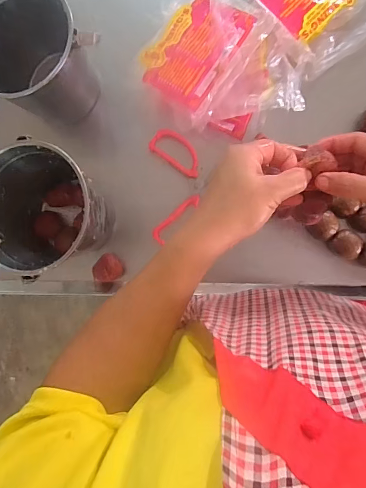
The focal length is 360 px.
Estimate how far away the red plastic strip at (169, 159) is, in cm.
48.3
